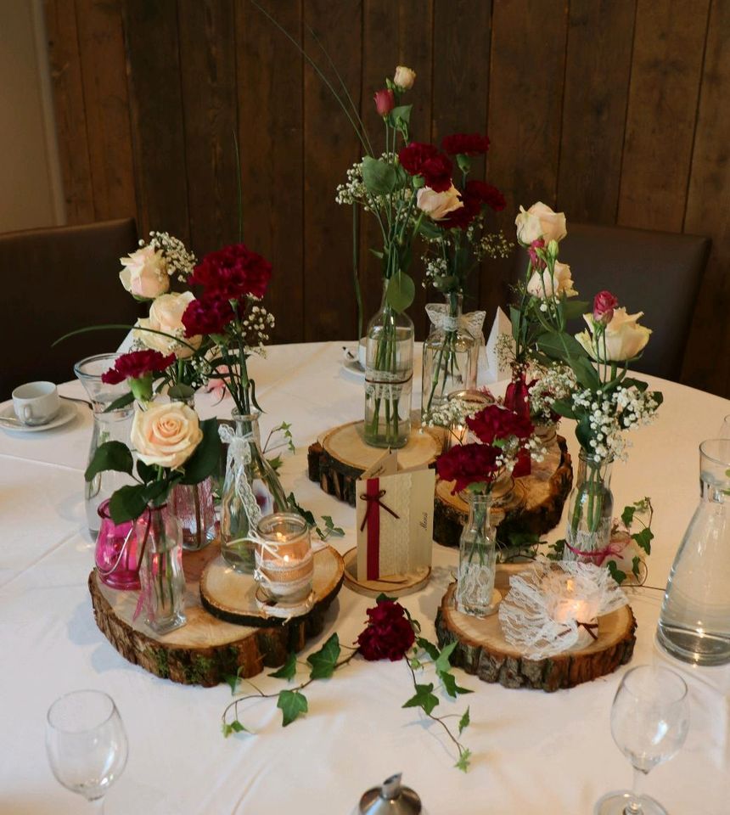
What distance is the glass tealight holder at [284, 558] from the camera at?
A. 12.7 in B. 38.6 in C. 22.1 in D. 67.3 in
D
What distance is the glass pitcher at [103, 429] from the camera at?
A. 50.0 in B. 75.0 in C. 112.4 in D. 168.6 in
B
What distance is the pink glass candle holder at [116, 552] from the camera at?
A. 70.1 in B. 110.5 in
A
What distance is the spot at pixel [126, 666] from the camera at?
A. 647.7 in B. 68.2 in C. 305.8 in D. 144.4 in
B
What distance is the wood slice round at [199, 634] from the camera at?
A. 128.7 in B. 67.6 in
B
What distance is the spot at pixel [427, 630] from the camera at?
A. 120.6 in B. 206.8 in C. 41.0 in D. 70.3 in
D
